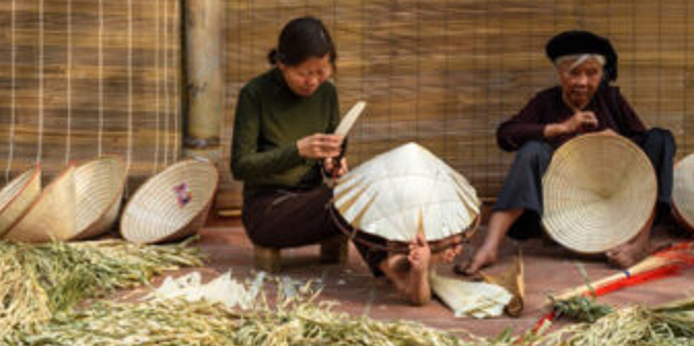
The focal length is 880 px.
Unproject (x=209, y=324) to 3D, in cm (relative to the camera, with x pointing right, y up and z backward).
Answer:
(-37, -42, -254)

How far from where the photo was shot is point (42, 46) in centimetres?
484

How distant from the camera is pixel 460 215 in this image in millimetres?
3224

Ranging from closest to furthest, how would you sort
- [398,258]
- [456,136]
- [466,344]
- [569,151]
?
[466,344] → [398,258] → [569,151] → [456,136]

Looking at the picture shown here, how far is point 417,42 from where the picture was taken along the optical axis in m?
4.60

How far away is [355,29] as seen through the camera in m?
4.63

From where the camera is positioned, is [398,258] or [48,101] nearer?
[398,258]

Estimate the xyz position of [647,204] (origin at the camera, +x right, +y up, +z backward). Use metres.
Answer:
(1.31, -0.14, -3.69)

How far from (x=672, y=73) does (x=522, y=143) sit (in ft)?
3.70

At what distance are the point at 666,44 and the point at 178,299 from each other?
2955 mm

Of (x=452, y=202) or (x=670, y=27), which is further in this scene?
(x=670, y=27)

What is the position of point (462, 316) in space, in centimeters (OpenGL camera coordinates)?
(40, -49, -300)

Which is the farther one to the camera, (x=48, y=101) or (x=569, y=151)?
(x=48, y=101)

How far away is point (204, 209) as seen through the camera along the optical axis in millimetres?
4451

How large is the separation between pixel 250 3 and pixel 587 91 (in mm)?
1845

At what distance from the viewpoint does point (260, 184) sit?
3.77m

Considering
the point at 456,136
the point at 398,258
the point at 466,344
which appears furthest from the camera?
the point at 456,136

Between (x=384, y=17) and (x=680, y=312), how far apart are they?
2534mm

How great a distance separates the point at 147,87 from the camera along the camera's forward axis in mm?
4784

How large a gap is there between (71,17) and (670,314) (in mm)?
3519

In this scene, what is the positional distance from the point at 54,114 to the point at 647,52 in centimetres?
315

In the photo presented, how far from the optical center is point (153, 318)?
257 cm

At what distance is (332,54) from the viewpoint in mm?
3422
